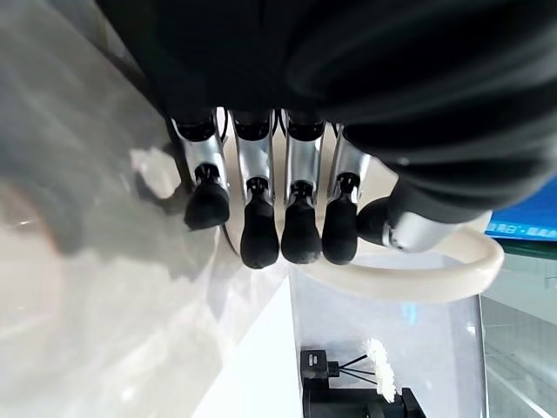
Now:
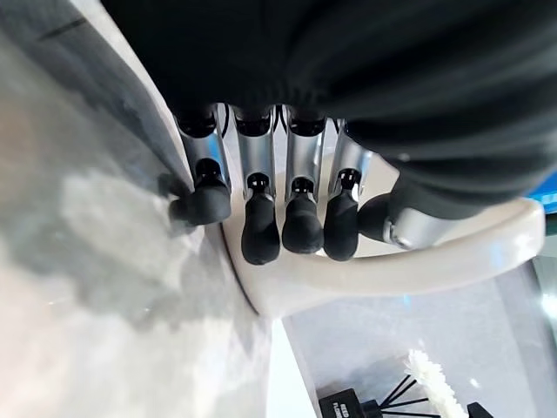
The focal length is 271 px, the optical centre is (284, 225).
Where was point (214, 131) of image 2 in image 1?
on the gripper
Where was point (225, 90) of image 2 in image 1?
on the gripper
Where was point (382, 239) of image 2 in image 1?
on the gripper
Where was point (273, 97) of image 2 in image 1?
on the gripper
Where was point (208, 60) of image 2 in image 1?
on the gripper
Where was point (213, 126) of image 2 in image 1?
on the gripper
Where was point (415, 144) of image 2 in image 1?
on the gripper
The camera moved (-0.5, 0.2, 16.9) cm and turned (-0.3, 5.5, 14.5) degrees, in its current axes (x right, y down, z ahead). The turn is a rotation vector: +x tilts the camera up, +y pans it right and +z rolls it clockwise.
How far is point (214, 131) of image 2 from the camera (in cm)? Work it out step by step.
In image 1: it moves with the camera, so can't triangulate
Estimated depth ≈ 10.9 cm
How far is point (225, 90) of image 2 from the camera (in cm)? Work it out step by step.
In image 1: it moves with the camera, so can't triangulate
Estimated depth ≈ 7.8 cm
